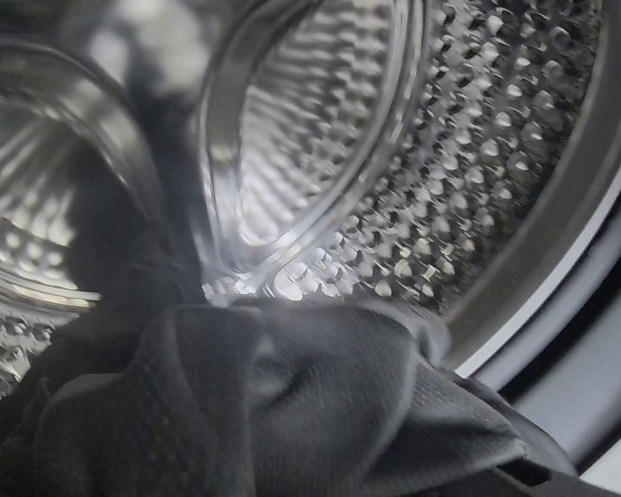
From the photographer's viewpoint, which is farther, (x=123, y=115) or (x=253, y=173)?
(x=253, y=173)

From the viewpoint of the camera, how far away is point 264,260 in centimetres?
32.7

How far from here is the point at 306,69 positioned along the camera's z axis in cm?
22.5

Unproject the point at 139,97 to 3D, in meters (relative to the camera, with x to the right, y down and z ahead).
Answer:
(-0.109, -0.104, 0.159)

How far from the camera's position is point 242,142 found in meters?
0.228

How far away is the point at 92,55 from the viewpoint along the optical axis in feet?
0.413

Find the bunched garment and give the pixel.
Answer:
[232,429]

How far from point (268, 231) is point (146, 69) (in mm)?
197

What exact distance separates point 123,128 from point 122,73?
0.124 feet

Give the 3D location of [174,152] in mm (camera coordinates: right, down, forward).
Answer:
(-101, -75, 199)

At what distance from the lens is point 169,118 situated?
18.0 cm

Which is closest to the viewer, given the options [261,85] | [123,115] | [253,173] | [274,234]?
[123,115]

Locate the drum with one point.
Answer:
(444, 133)

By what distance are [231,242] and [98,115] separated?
17.1 cm

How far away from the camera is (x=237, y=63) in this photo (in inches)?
7.04

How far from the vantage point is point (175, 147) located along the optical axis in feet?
0.645

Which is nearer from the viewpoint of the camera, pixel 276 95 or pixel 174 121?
pixel 174 121

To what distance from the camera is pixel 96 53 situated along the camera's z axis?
126mm

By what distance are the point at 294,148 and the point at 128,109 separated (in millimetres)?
150
